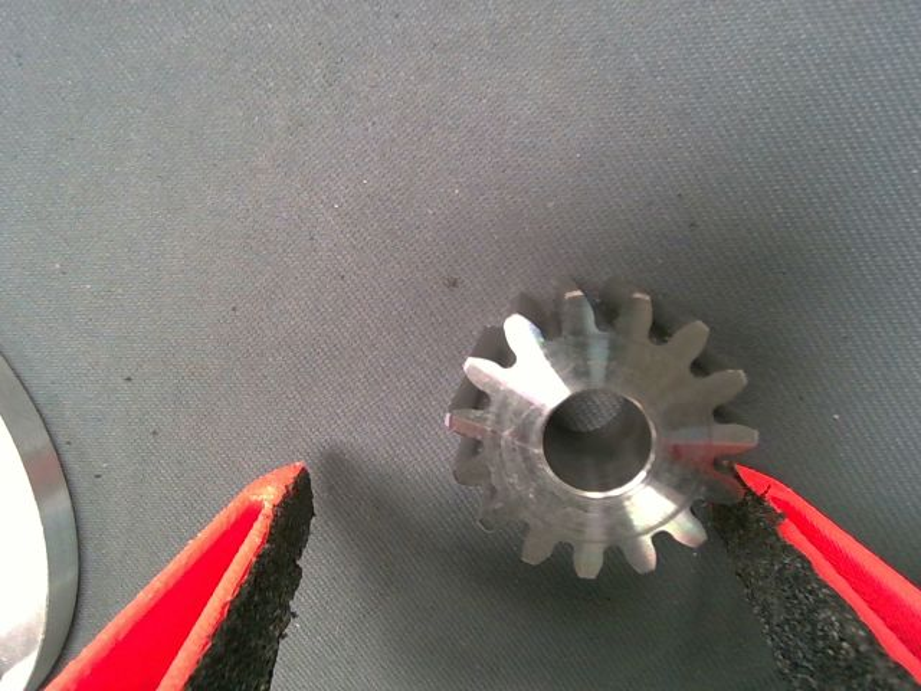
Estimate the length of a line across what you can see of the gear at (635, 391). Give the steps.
Actual size ≈ 3.7 cm
Edge pixels: (525, 521), (696, 321)
Apparent size = √((696 - 525)² + (521 - 321)²) = 263 px
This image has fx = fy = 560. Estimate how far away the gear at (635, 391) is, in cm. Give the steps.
Depth = focal length · actual size / apparent size = 560 · 3.7 / 263 = 7.9 cm
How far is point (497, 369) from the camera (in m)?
0.080
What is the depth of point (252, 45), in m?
0.094
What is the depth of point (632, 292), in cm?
8.4
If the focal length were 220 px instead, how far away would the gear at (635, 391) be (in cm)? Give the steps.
Depth = focal length · actual size / apparent size = 220 · 3.7 / 263 = 3.1 cm
